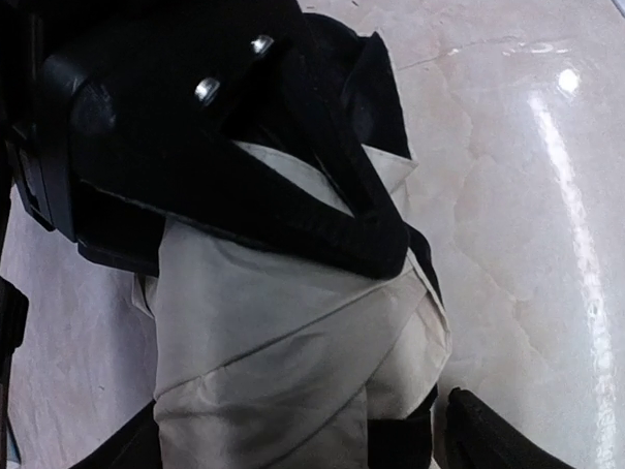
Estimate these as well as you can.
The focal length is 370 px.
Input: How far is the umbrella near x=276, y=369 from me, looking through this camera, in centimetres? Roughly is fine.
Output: 8 cm.
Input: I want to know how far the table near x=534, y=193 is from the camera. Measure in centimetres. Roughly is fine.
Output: 10 cm.
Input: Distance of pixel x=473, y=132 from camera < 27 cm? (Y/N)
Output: Y.
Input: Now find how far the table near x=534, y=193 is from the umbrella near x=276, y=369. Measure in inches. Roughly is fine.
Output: 4 in.
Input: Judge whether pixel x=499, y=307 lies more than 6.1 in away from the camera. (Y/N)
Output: N.
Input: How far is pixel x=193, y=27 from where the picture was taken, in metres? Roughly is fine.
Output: 0.06 m.
